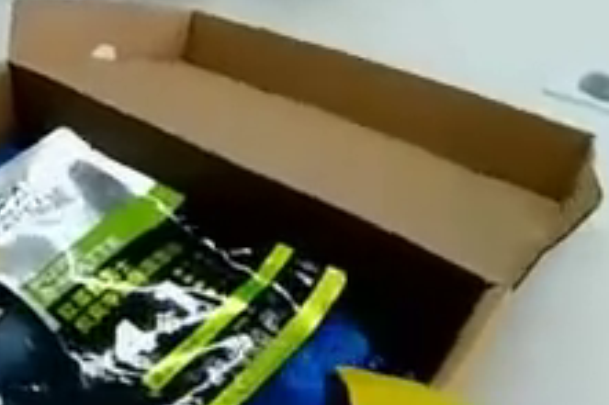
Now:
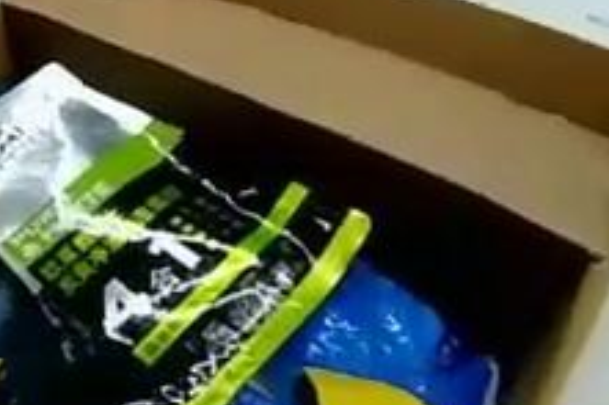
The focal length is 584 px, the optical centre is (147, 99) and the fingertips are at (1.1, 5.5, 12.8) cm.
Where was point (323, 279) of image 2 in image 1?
[305, 324]
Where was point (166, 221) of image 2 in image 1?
[169, 272]
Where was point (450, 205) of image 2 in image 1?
[395, 255]
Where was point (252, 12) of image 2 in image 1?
[231, 82]
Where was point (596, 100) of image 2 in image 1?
[536, 165]
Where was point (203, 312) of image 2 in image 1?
[203, 350]
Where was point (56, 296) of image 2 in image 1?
[73, 333]
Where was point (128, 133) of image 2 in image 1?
[135, 195]
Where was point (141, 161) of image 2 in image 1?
[147, 220]
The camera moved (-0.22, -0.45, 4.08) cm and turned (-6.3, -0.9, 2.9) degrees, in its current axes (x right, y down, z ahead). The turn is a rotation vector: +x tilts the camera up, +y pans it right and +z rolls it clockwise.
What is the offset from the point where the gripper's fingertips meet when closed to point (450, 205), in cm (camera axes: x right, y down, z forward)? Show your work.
Same point in image 1: (395, 255)
Lens distortion: too large to triangulate
Depth by eye ~ 13.8 cm
Right of the camera ~ 8.0 cm
Down from the camera ~ 2.8 cm
Offset = (right, down, depth) - fingertips = (8.0, 2.8, 13.8) - (1.1, 5.5, 12.8) = (6.9, -2.7, 1.0) cm
Between the fingers? no
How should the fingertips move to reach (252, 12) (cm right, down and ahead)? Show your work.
Same point in image 1: (231, 82)
Lens distortion: too large to triangulate
Depth by eye ~ 35.0 cm
Right of the camera = (x - centre x) * depth / focal length = (252 - 147) * 35.0 / 584 = 6.3 cm
Down from the camera = (y - centre y) * depth / focal length = (12 - 99) * 35.0 / 584 = -5.2 cm
Offset = (right, down, depth) - fingertips = (6.3, -5.2, 35.0) - (1.1, 5.5, 12.8) = (5.2, -10.7, 22.2) cm
Between the fingers? no
